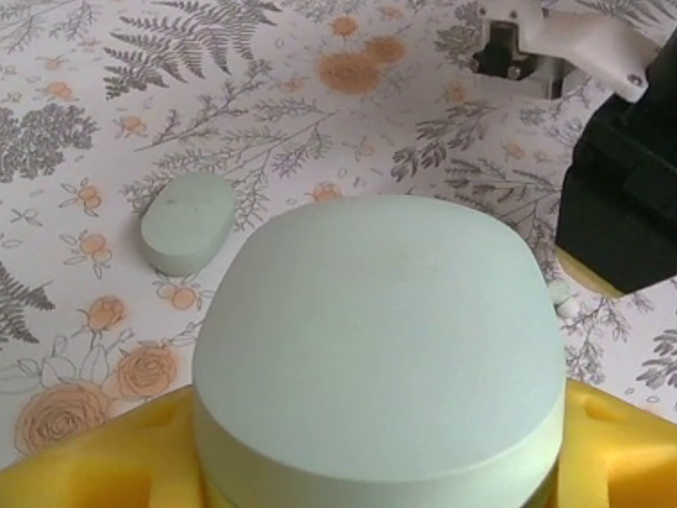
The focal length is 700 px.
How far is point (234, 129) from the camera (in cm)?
44.8
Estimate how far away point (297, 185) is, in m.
0.422
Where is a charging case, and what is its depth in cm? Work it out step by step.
Pixel: (381, 365)
Opposite edges: (195, 395), (563, 395)
Size in pixels = 563 - 195 = 368 px
True size ≈ 3.5 cm
Depth = focal length · true size / size in pixels = 700 · 3.5 / 368 = 6.7 cm
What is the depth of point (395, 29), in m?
0.545
